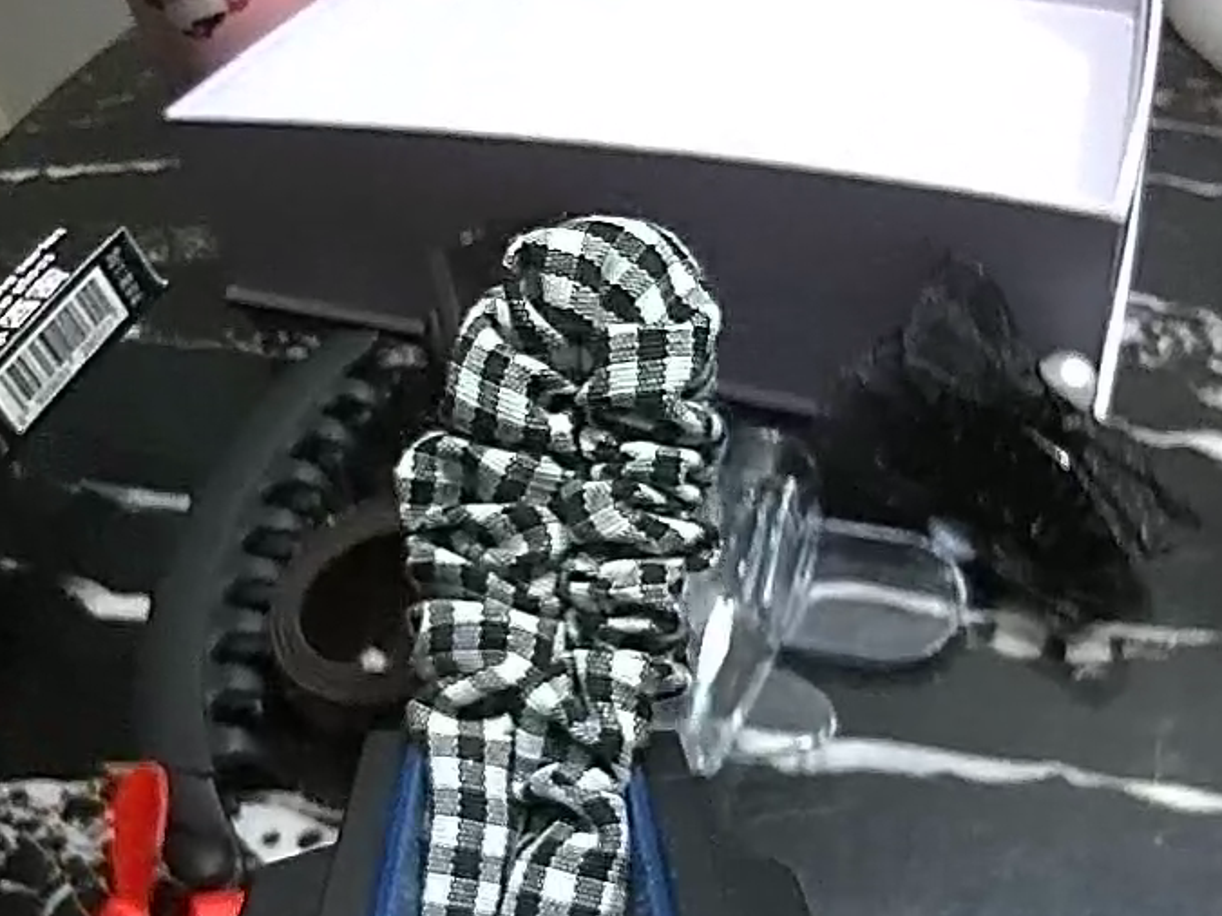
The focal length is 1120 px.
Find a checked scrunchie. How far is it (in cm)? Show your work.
Position in the image: (553, 540)
Endpoints: (411, 647), (689, 670)
Size in pixels = √((689 - 411)² + (670 - 647)²) = 279 px
Physical size ≈ 2.9 cm
Depth = focal length · physical size / size in pixels = 1120 · 2.9 / 279 = 11.6 cm
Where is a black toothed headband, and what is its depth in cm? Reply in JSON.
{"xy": [256, 576], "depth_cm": 20.3}
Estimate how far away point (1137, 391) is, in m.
0.209
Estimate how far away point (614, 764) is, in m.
0.108
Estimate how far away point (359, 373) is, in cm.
24.1
